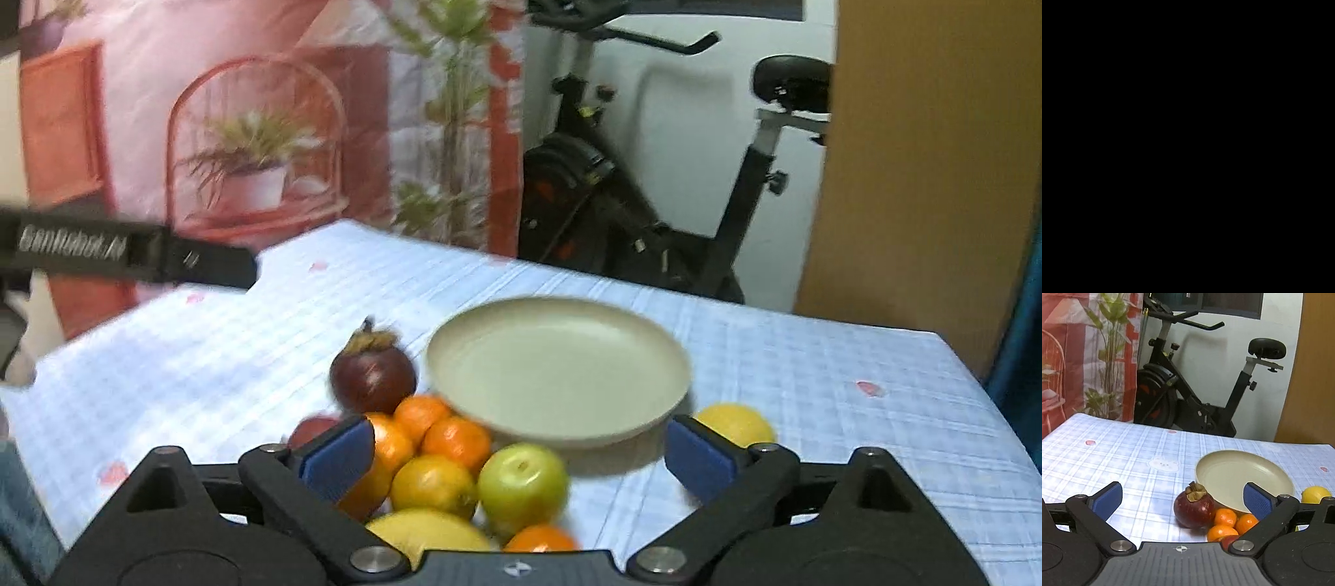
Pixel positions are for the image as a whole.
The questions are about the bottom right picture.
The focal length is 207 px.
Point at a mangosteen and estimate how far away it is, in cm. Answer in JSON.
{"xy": [1194, 508], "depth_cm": 25.7}
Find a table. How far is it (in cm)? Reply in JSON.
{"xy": [1108, 448], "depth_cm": 44.6}
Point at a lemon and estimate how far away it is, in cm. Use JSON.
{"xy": [1316, 494], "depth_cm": 29.1}
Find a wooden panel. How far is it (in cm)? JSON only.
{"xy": [1333, 345], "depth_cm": 51.6}
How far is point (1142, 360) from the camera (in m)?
1.565
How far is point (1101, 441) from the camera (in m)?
0.468
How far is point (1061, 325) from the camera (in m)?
0.679
